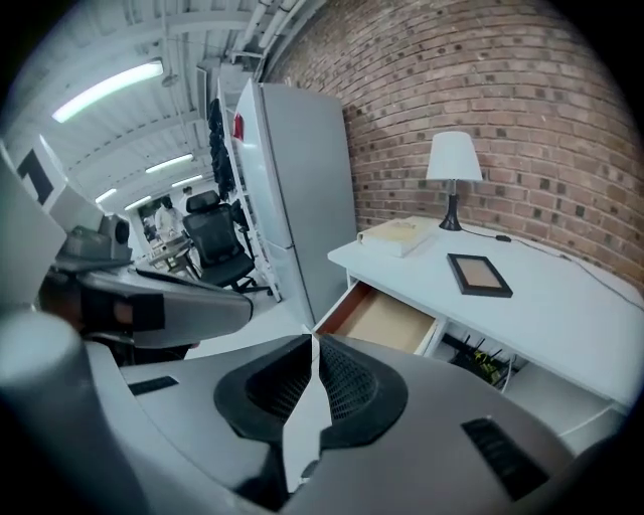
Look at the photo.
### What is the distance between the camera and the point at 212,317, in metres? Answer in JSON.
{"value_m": 0.086}

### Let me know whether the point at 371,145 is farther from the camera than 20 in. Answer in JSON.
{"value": true}

